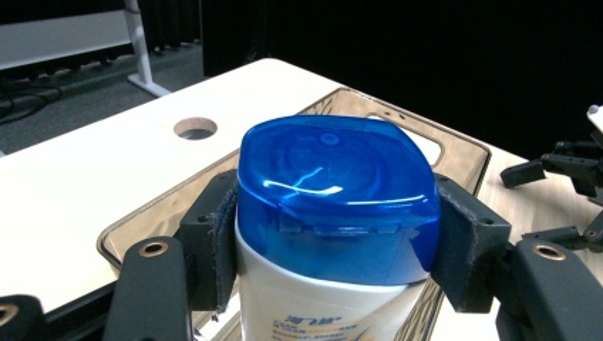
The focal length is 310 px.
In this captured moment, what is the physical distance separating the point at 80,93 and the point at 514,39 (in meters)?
1.820

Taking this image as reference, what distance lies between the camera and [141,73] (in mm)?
1592

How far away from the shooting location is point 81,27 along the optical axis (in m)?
1.326

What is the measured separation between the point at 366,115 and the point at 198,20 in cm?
229.5

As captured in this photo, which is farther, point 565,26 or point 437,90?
point 437,90

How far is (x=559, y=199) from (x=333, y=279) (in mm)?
412

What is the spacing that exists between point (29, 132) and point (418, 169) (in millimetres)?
1697

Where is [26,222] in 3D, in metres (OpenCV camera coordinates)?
(-0.212, 0.040, 0.236)

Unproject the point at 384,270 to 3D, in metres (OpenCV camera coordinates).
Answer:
(0.020, 0.024, 0.073)

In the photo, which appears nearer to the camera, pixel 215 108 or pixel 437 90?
pixel 215 108

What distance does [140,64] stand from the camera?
1566 mm

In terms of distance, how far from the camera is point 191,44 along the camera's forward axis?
2206mm

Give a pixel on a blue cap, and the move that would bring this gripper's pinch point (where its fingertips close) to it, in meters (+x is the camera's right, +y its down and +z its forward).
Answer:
(334,198), offset (-0.002, -0.001, -0.046)

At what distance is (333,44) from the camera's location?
1011 millimetres

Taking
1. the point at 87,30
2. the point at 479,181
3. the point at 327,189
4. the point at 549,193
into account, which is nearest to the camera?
the point at 327,189

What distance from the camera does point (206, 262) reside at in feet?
0.236

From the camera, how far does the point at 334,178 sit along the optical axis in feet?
0.238

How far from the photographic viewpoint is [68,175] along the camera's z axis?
0.914ft
